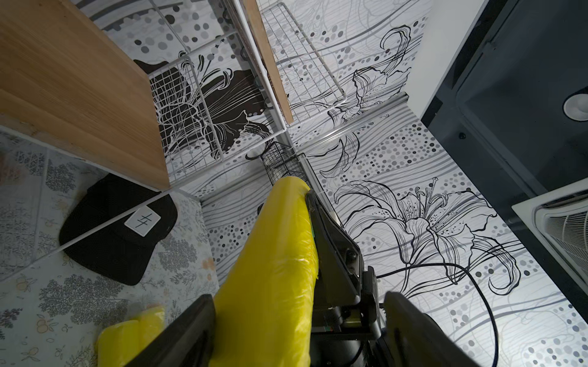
Query: my fingertips and the yellow roll at (268,340): how far apart, in meters?
Result: 0.020 m
